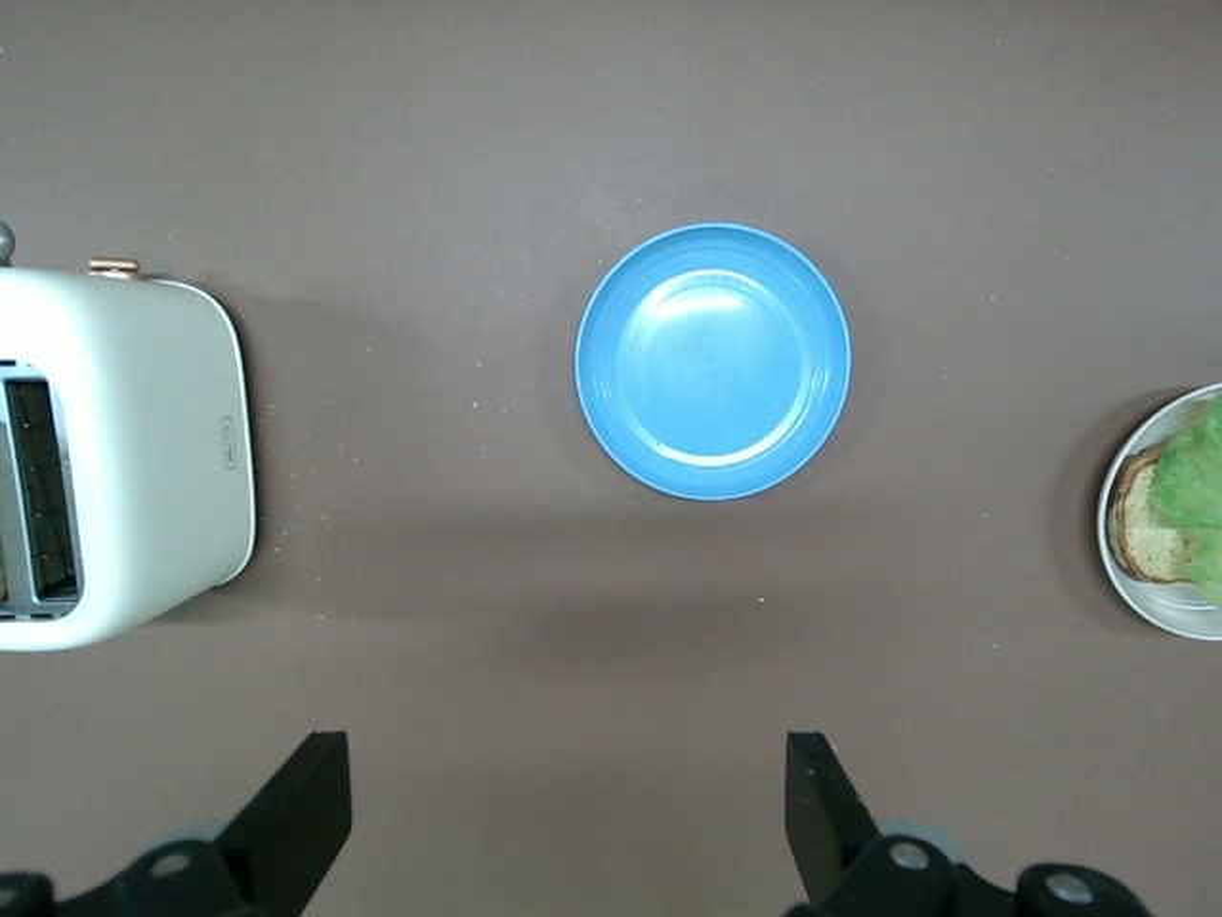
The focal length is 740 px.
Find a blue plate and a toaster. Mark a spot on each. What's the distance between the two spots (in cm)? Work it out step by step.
Blue plate: at (713, 363), depth: about 54.7 cm
Toaster: at (134, 440), depth: about 42.9 cm
Gap in the image plane: about 35.8 cm
Depth gap = 54.7 - 42.9 = 11.8 cm
Total distance = sqrt(gap in the image plane^2 + depth gap^2) = sqrt(35.8^2 + 11.8^2) = 37.7 cm
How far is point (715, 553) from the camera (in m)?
0.58
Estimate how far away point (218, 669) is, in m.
0.60
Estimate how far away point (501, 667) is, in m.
0.60
